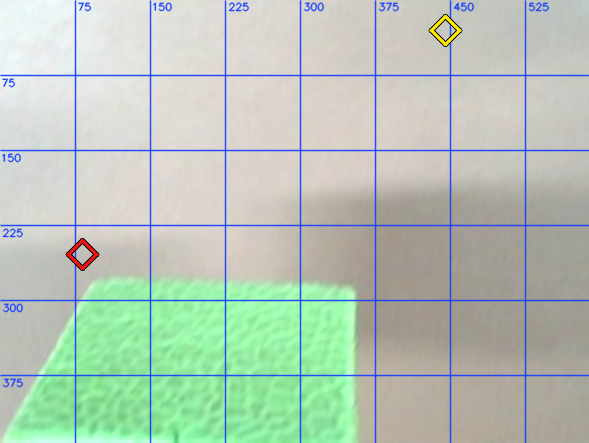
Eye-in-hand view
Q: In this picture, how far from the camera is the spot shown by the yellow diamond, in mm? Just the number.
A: 262
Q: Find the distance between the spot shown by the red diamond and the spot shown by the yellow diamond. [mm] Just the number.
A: 155
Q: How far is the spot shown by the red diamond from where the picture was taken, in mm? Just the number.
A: 285
